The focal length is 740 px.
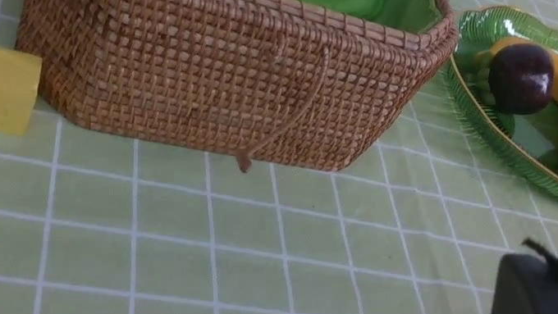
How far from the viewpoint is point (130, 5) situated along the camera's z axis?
396 millimetres

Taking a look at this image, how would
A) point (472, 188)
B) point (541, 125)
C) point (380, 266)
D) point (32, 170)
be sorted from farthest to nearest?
point (541, 125) → point (472, 188) → point (380, 266) → point (32, 170)

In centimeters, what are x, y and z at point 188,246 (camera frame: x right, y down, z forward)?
(-5.4, 5.3, 44.3)

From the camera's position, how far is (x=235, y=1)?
0.411 metres

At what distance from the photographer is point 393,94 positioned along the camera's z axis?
478 millimetres

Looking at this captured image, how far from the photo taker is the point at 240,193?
1.604 ft

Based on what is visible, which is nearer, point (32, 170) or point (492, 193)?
point (32, 170)

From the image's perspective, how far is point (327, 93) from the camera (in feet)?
1.536

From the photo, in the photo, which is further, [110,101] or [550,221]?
[550,221]

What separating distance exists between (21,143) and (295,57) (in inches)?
6.68

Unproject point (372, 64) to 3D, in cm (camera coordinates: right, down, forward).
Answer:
(5.8, -5.7, 45.3)

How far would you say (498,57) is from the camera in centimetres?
65.8

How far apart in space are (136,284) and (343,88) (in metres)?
0.173

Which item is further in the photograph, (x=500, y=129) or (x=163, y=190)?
(x=500, y=129)

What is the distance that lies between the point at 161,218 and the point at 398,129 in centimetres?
24.7

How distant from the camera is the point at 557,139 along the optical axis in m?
0.690

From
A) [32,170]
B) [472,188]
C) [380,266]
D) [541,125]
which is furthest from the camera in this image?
[541,125]

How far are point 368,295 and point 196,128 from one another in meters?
0.155

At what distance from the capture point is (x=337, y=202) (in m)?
0.529

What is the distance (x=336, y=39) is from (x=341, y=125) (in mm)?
78

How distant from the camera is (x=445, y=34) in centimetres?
48.3

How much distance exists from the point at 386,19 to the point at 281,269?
0.203 m

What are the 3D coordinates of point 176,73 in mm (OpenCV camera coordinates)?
(-61, -50, 436)
